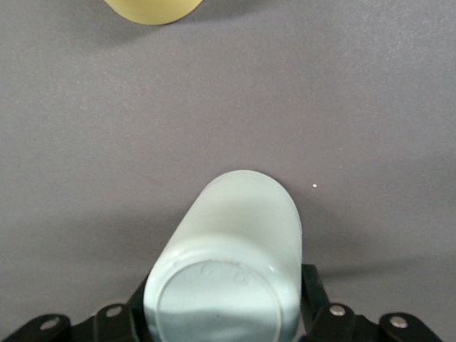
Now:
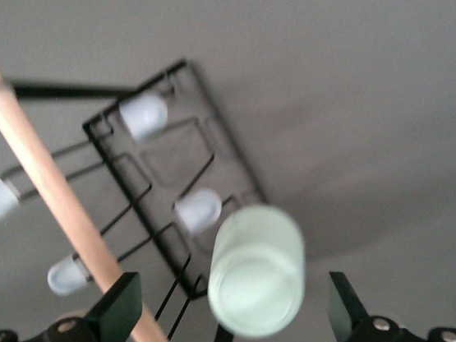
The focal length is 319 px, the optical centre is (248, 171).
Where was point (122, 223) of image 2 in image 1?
out of view
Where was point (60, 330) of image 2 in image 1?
on the gripper
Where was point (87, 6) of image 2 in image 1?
out of view
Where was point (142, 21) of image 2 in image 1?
out of view
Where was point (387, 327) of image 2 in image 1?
on the gripper
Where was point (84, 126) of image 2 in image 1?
out of view
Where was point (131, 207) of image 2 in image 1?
out of view
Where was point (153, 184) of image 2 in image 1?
out of view
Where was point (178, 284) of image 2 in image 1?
out of view
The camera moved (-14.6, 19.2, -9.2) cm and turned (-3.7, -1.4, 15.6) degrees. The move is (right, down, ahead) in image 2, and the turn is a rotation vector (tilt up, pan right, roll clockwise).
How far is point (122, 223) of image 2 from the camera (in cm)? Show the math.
Match in image 1: out of view, so can't triangulate
Estimated depth ≈ 35.3 cm
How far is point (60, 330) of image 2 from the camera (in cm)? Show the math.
Match in image 1: it moves with the camera, so can't triangulate
Estimated depth ≈ 10.3 cm
